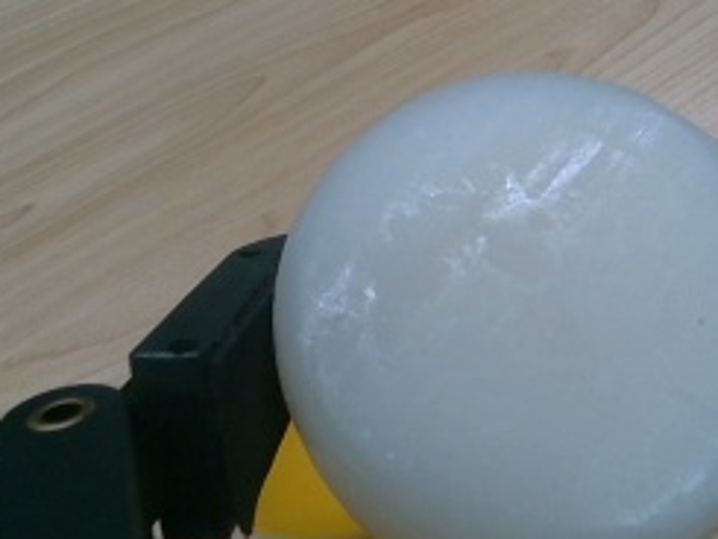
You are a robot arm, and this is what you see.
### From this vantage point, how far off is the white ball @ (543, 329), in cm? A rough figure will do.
Close to 7 cm.

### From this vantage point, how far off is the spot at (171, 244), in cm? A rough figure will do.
Close to 24 cm.

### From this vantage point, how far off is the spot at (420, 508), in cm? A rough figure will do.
Close to 7 cm.

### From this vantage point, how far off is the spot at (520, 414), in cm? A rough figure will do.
Close to 6 cm.

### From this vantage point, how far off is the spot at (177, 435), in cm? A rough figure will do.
Close to 7 cm.

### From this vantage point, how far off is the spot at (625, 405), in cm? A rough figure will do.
Close to 6 cm.

